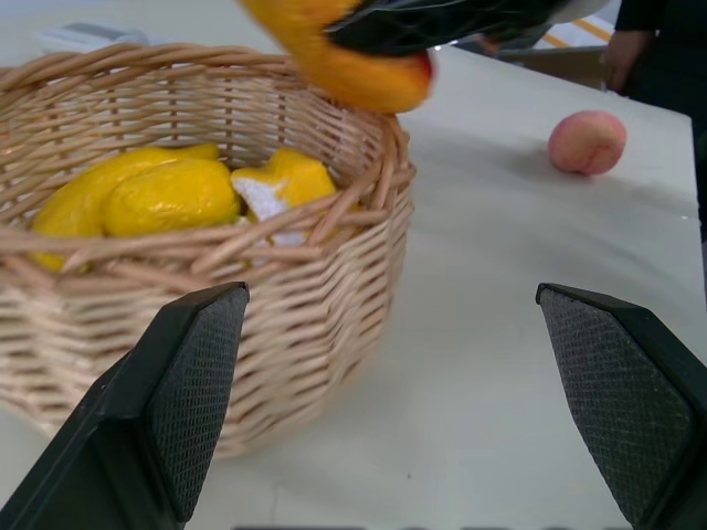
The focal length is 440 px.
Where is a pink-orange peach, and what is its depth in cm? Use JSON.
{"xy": [586, 142], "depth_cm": 38.8}
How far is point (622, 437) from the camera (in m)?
0.07
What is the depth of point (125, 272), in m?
0.11
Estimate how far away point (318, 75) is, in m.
0.16
